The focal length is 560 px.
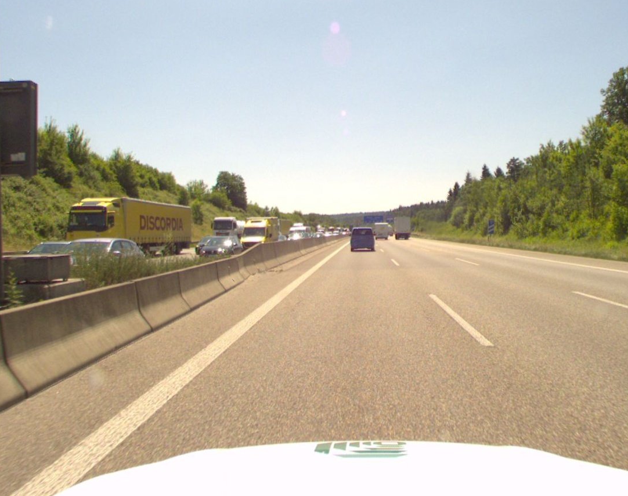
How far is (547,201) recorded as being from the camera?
162ft

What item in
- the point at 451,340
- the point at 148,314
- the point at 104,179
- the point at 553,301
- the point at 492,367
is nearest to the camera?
the point at 492,367

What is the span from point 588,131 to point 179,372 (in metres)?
58.4

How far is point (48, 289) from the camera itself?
6.96m

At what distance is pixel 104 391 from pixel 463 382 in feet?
11.5

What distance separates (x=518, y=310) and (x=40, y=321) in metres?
7.76

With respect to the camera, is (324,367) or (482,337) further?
(482,337)

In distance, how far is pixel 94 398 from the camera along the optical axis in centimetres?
548

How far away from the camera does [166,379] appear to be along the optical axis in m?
6.02

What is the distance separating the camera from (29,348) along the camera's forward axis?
6.00 meters

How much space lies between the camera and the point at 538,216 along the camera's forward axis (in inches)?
2084

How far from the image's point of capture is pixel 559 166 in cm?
5913

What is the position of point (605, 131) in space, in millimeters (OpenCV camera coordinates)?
(29614, -11571, 54386)

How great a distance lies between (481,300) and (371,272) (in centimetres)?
858

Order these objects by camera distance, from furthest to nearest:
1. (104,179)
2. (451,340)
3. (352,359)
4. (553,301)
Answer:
(104,179)
(553,301)
(451,340)
(352,359)

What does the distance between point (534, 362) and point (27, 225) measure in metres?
46.4

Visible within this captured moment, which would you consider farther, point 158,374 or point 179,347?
point 179,347

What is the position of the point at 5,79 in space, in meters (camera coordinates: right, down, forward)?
(-3.55, -1.95, 6.77)

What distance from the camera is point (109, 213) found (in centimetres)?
3456

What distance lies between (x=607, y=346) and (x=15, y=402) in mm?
6618

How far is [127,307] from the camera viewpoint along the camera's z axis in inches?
340

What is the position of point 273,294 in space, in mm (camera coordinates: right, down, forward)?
(-915, 1104, 13872)

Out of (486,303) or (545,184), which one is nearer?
(486,303)
